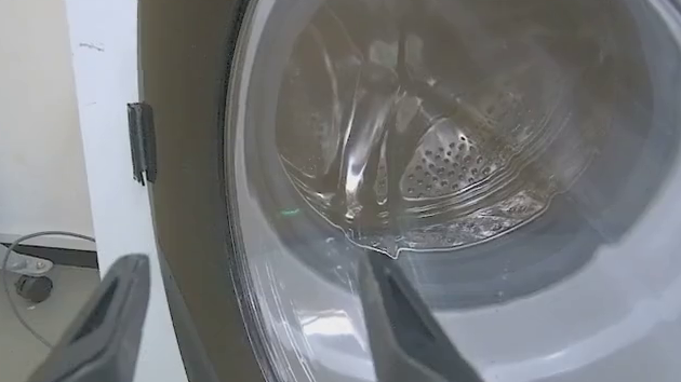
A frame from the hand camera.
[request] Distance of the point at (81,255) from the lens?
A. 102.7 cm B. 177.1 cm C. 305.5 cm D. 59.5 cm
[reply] A
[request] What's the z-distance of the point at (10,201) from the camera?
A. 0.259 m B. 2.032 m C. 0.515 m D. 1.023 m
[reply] D
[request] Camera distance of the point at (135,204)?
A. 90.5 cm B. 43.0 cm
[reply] B
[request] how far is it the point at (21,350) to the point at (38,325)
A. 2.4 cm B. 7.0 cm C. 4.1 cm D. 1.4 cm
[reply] B
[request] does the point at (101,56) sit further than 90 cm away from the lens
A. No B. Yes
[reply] A
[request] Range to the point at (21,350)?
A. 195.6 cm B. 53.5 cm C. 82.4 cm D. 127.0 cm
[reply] C
